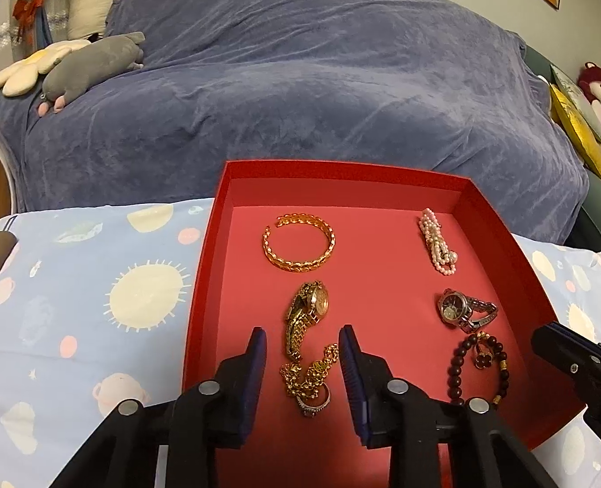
- depth at the red tray near column 505, row 253: 19.2 cm
- sensor-to-blue blanket near column 301, row 90 distance: 57.2 cm
- straight-line distance the spot at pixel column 151, row 176 to the blue blanket near column 301, row 90: 43.9 cm
